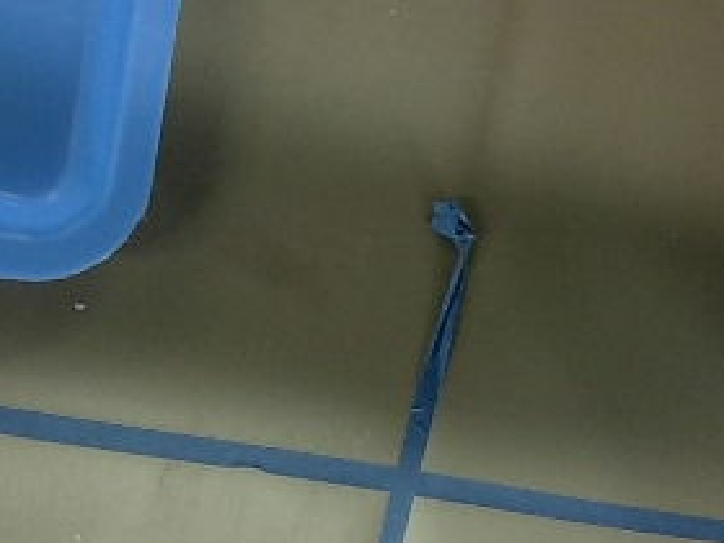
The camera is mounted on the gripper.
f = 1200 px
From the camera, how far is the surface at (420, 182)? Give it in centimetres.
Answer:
45.0 cm.
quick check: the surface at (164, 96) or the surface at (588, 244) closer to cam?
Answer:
The surface at (164, 96).
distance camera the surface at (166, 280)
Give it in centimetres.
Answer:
42.5 cm.
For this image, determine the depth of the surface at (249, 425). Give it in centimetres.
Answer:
44.3 cm.
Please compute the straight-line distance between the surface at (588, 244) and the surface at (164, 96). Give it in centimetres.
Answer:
18.3 cm.
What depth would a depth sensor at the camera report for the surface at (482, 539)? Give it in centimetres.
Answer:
48.1 cm.
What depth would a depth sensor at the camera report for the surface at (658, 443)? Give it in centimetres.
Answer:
50.0 cm.
